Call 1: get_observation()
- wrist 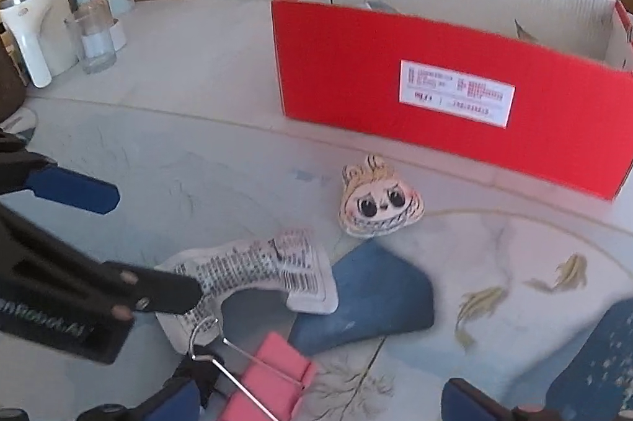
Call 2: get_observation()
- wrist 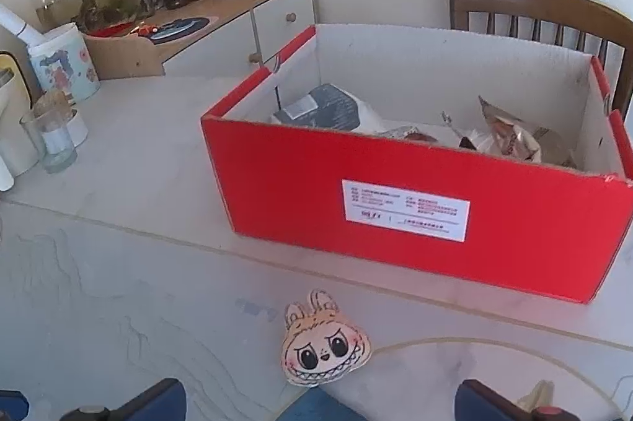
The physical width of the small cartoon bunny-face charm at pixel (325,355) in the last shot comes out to 45 mm.
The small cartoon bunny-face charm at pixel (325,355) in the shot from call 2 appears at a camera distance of 257 mm.
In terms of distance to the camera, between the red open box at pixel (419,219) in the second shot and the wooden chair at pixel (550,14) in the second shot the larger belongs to the wooden chair.
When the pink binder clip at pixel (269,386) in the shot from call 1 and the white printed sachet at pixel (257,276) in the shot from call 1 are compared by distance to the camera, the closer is the pink binder clip.
